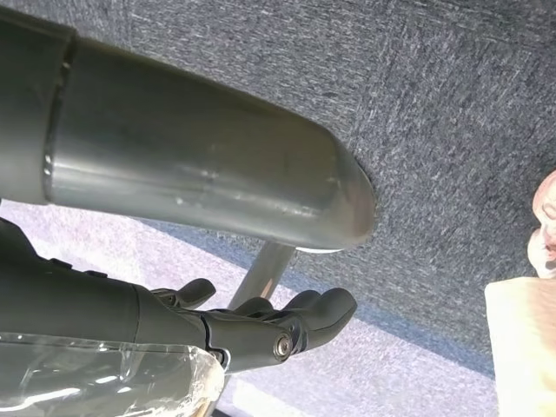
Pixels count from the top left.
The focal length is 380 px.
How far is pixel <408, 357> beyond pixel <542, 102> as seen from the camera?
20.6 in, approximately.

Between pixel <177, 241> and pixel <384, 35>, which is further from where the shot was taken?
Pixel <177, 241> is further.

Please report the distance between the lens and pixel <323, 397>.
Its depth is about 58.5 in.

